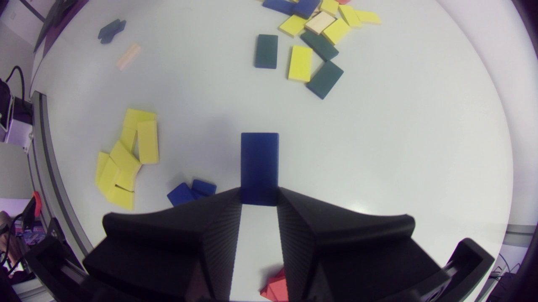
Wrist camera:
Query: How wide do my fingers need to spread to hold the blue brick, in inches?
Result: 0.9 in
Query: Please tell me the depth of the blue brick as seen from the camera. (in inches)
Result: 4.8 in
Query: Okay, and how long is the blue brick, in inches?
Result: 1.9 in
